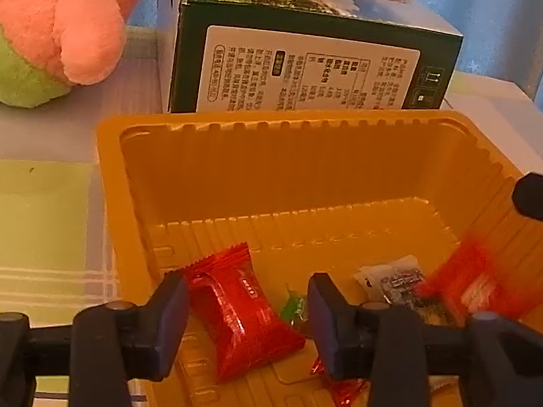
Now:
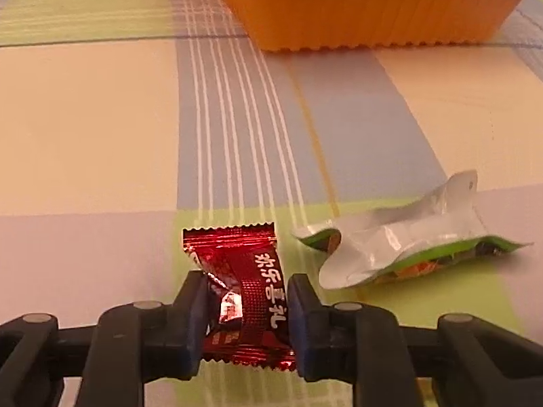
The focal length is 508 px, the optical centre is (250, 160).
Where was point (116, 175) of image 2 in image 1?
out of view
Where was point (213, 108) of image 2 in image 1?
out of view
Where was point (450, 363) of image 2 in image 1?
on the gripper
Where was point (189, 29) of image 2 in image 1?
hidden
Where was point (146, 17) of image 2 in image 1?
hidden
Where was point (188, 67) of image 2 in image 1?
out of view
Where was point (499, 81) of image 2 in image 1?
out of view
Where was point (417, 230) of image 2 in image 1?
out of view
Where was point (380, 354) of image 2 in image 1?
on the gripper
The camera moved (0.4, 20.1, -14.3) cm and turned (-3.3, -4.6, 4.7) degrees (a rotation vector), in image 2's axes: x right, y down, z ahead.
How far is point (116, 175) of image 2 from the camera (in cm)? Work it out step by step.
Match in image 1: out of view, so can't triangulate
Depth by eye ≈ 25.4 cm
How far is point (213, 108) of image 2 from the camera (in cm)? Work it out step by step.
Match in image 1: out of view, so can't triangulate
Depth by eye ≈ 30.6 cm
